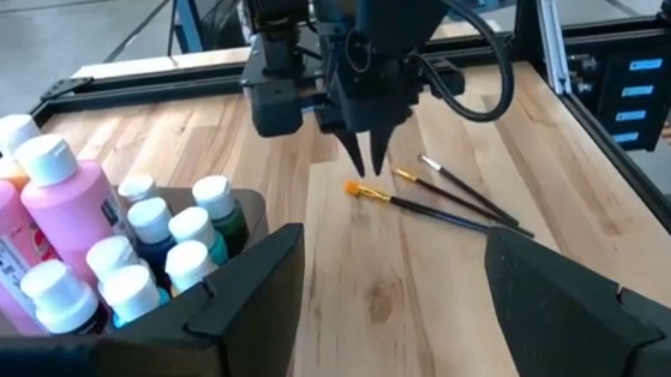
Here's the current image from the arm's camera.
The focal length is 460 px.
The distance between the lens and point (88, 215) is 11.9 inches.
In camera coordinates, point (404, 28) has a depth of 11.4 inches.
Point (88, 88) lies at roughly 29.5 inches from the camera.
The picture puts point (588, 43) at a depth of 24.9 inches.
As the crow flies, point (3, 314) to point (598, 109) is 30.2 inches.
